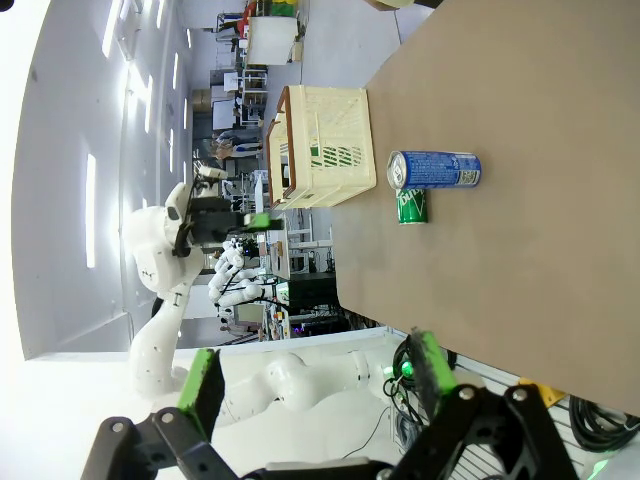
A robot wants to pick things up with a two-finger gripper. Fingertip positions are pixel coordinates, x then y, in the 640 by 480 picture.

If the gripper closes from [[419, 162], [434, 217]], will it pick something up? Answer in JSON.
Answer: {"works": false, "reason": "finger_hits_object"}

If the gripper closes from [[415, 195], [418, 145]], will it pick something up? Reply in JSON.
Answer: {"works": true}

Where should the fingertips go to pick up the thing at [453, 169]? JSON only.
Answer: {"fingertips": [[416, 143], [416, 196]]}

